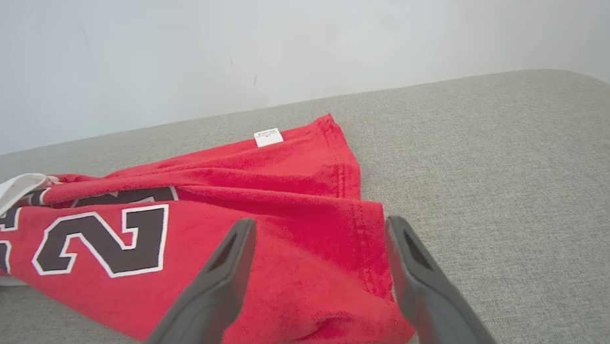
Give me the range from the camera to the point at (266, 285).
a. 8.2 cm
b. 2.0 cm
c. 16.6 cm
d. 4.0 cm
c.
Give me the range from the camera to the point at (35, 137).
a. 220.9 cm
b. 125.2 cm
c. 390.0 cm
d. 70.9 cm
d.
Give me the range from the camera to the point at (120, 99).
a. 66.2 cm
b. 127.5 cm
a.
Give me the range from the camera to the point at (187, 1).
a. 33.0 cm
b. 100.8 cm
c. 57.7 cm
c.
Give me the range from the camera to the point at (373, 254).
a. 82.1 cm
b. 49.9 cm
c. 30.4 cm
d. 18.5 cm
d.
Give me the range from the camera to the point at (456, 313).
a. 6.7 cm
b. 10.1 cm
a.
